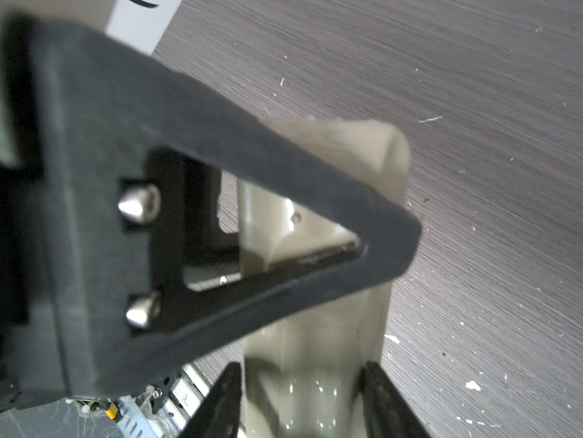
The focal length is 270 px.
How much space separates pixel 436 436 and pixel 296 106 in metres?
0.354

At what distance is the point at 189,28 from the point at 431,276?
473mm

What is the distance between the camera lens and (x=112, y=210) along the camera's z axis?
0.154 ft

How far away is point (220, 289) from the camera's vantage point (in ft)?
0.232

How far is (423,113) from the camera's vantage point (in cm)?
28.5

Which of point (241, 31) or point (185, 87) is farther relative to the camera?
point (241, 31)

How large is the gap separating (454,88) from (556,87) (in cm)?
8.5

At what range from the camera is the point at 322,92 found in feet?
1.092

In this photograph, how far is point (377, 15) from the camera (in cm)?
32.0

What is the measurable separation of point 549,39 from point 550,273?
208mm

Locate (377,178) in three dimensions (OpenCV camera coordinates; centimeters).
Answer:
(2.2, -1.0, 6.9)

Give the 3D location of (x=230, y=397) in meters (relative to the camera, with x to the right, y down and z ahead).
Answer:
(-0.017, 0.047, 0.079)

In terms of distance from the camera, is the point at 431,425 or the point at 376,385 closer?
the point at 376,385

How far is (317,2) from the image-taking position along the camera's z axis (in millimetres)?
354

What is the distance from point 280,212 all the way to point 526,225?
273 millimetres

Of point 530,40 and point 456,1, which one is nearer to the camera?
point 530,40

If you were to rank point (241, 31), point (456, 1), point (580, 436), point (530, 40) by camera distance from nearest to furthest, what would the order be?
point (580, 436), point (530, 40), point (456, 1), point (241, 31)

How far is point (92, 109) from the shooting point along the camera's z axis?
0.041 meters

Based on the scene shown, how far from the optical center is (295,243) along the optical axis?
0.073m

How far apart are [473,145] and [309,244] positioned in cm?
27.1

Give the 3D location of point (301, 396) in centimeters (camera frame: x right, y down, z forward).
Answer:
(0.3, 5.2, 8.5)

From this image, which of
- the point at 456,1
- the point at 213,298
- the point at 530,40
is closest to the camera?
the point at 213,298

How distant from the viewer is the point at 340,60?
330mm
